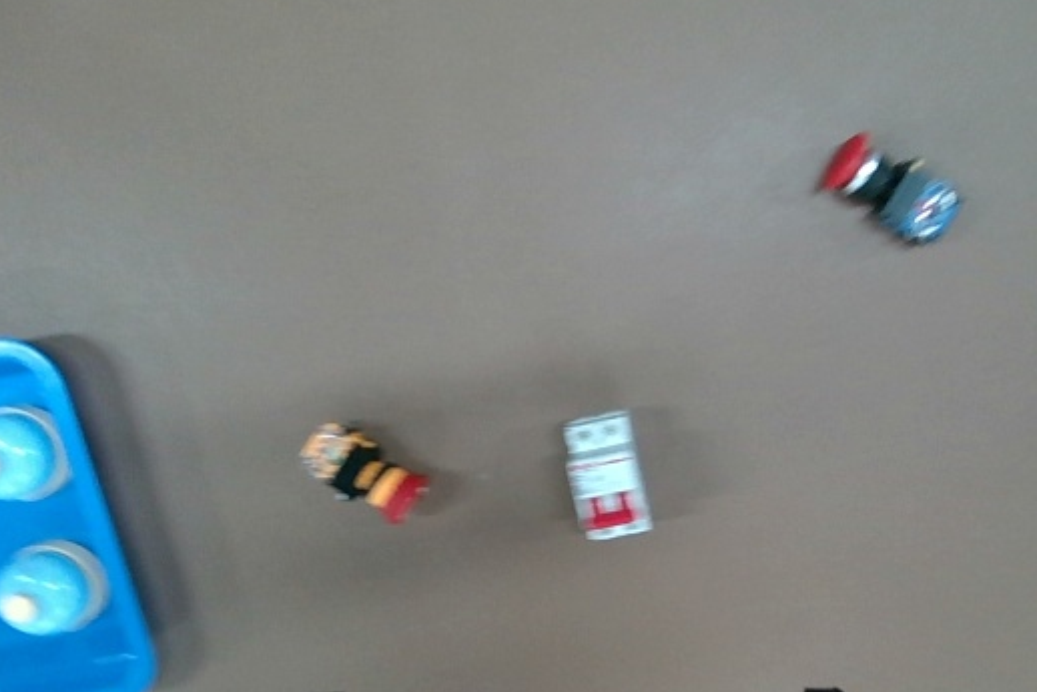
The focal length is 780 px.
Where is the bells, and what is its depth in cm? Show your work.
Pixel: (17, 454)
Edge pixels: (26, 408), (26, 500)
Apparent size = 500 - 408 = 92 px
Physical size ≈ 6.2 cm
Distance from the camera = focal length × physical size / apparent size = 780 × 6.2 / 92 = 52.6 cm
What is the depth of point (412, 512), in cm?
54.5
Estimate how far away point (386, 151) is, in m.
0.496
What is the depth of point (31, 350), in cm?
49.2
